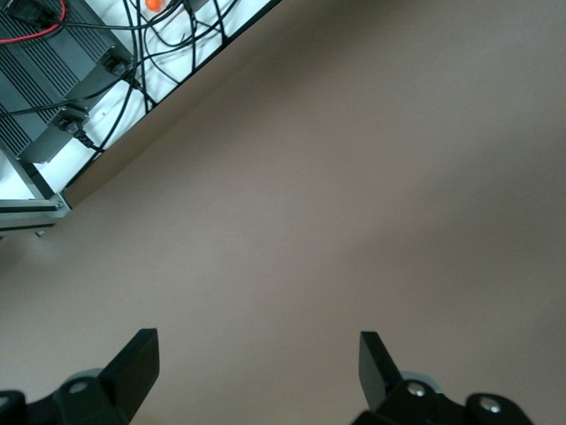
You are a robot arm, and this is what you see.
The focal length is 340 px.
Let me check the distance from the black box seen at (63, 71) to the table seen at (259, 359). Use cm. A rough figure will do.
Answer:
Roughly 53 cm in a straight line.
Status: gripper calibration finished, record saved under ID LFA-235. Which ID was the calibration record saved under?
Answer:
The calibration record was saved under ID LFA-235.
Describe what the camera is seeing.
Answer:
Most of the view is a plain, smooth beige-brown surface with soft shadows on it. Two black gripper fingers reach in at the bottom corners. At the upper left there is a bright white area with dark ribbed equipment, a metal frame and a tangle of cables.
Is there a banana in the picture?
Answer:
No, there is no banana in view.
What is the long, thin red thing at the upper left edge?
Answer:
A red cable.
